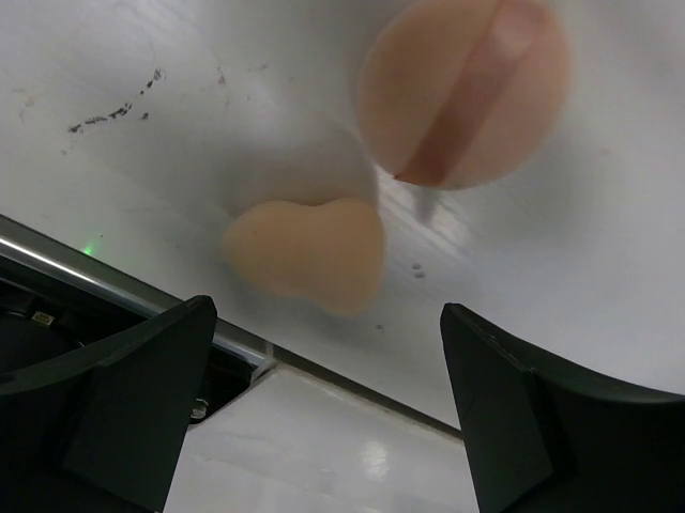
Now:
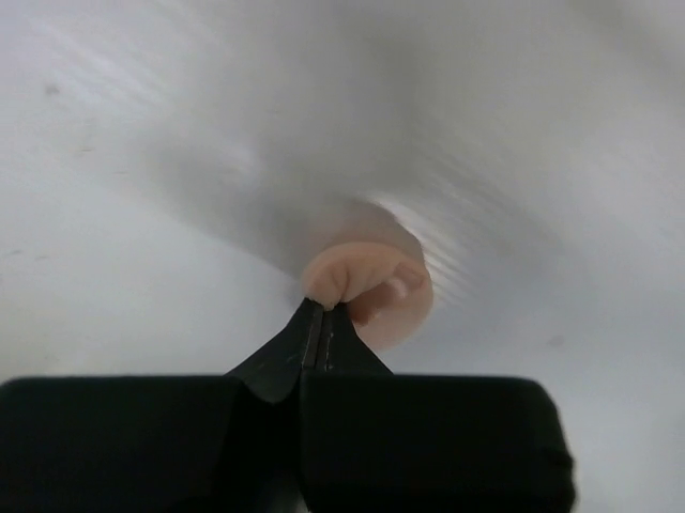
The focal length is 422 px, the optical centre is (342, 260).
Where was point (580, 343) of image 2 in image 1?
out of view
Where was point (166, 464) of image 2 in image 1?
on the gripper
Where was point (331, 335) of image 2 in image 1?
on the gripper
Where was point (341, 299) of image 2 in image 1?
moved
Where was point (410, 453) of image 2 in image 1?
on the gripper
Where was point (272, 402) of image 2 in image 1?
on the gripper
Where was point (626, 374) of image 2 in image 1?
out of view
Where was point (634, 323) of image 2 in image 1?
out of view
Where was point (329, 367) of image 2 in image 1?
on the gripper
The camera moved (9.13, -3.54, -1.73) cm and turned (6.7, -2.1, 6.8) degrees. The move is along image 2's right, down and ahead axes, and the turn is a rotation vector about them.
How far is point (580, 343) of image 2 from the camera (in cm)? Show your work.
Match in image 1: out of view, so can't triangulate
Estimated depth ≈ 18.4 cm
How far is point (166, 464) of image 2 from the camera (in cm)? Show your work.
Match in image 1: it moves with the camera, so can't triangulate
Estimated depth ≈ 3.0 cm
